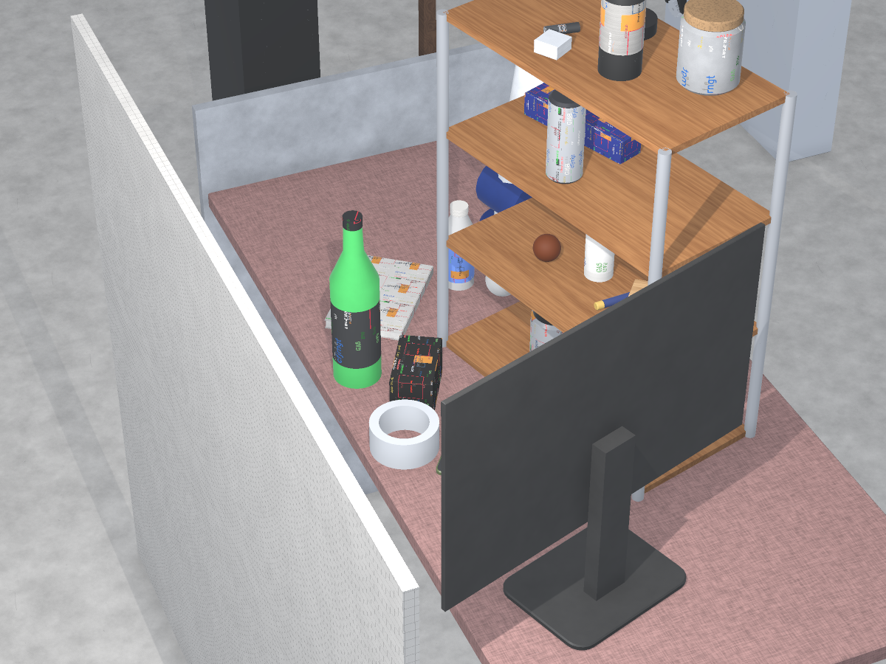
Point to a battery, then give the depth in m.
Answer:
(564,28), 2.881 m

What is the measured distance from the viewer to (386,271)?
3.438 meters

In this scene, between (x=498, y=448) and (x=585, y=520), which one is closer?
(x=498, y=448)

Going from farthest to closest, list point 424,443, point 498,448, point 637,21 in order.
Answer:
point 424,443
point 637,21
point 498,448

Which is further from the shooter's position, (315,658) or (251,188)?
(251,188)

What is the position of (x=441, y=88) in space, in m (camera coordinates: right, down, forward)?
(-0.002, -0.355, 3.007)

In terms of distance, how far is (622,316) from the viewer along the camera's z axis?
2600 mm

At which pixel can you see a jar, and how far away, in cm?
(711,46), 270.9 cm

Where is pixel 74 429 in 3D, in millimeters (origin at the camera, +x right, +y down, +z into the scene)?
(-785, 207, 4402)

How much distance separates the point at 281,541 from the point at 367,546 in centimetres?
44.9

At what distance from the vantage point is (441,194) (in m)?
3.122

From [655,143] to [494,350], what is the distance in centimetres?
69.7

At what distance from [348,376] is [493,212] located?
491 millimetres

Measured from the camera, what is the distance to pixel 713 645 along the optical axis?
2791 millimetres

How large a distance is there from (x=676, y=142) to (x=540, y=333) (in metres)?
0.612

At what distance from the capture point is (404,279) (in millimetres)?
3419

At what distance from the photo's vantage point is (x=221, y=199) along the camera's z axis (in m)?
3.634

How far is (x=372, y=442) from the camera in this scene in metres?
3.078

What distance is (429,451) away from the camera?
307.2 centimetres
